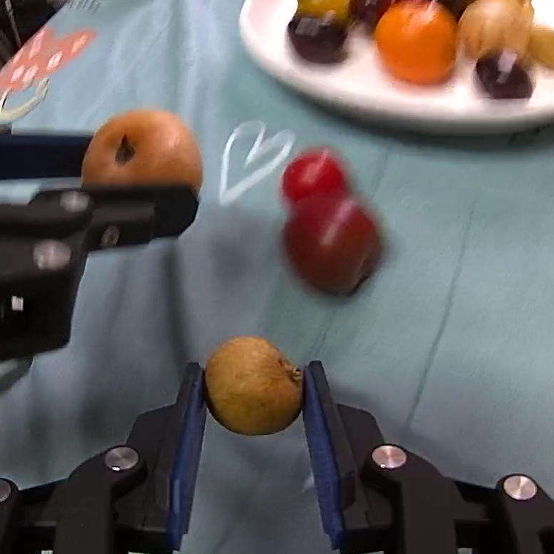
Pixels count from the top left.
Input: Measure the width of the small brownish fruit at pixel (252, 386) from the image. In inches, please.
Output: Approx. 1.0 inches
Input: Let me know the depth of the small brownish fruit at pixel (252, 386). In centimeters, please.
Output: Approx. 10.7 centimeters
